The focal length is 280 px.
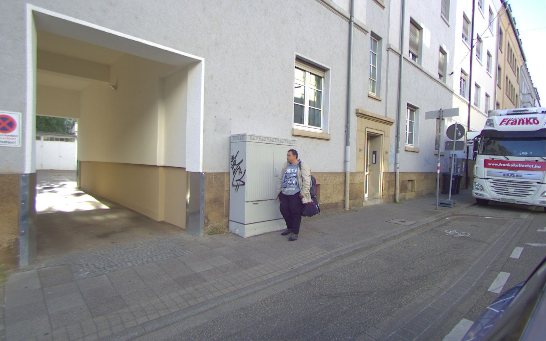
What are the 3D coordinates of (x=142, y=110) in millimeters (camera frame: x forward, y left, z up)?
(6917, 3116, 1334)

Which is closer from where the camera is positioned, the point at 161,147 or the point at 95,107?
the point at 161,147

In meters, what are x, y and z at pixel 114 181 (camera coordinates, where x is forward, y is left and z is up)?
(8.89, 4.89, -0.43)

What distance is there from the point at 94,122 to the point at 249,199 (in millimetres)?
8379

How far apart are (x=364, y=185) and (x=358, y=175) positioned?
7.87ft

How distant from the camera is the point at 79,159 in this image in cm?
1253

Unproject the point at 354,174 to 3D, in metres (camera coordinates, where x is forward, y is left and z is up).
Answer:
(8.67, -2.63, -0.22)

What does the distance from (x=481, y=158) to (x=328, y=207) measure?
23.9 feet

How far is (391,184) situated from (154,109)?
8400mm

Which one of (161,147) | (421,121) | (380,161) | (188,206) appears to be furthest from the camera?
(421,121)

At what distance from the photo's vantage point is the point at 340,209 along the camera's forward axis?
8.13 metres

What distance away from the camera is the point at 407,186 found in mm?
11484

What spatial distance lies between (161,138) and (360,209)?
5.72 metres

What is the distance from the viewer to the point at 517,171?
996cm

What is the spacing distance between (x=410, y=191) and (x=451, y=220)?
4486mm

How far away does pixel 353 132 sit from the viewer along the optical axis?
8.63 metres

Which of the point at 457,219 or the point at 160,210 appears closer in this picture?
the point at 160,210

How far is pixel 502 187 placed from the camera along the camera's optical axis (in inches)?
408

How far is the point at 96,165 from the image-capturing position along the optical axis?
34.7ft

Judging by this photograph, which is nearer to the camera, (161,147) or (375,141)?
(161,147)

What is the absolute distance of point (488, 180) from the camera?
10.6 m

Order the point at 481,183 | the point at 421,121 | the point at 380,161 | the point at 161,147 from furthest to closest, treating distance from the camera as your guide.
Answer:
the point at 421,121 > the point at 481,183 > the point at 380,161 > the point at 161,147

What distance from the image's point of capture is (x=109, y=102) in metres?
9.00
